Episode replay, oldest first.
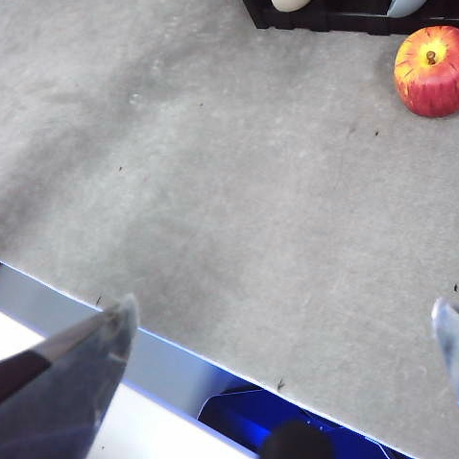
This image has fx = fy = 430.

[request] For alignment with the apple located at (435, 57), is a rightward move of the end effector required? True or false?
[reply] True.
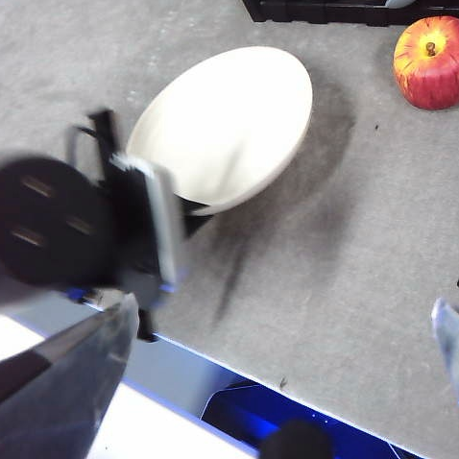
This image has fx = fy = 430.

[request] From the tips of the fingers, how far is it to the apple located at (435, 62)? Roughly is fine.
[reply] I estimate 29cm.
